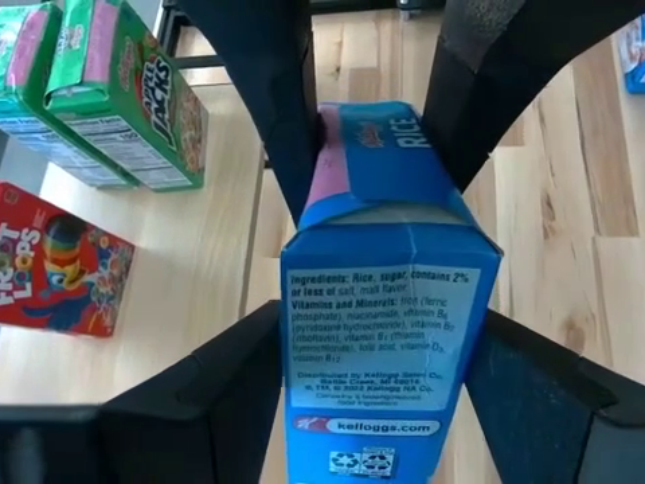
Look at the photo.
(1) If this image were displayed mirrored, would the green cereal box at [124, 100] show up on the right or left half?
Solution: right
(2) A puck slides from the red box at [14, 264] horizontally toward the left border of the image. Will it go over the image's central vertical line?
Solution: no
